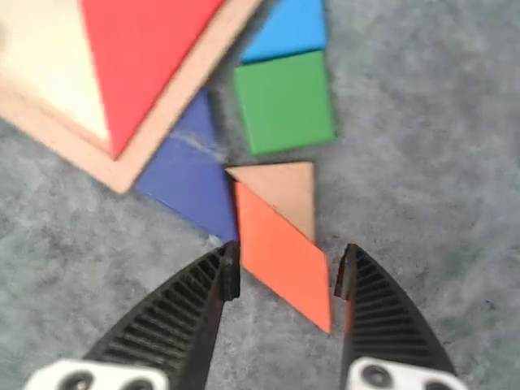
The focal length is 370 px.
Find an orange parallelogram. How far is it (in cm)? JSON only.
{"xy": [284, 256], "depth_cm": 15.5}
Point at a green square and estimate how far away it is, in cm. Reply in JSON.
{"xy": [284, 101], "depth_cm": 14.7}
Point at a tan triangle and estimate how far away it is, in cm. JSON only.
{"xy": [282, 194], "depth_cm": 15.2}
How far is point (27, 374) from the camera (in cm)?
15.8
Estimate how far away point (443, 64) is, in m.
0.160
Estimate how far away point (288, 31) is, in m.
0.145
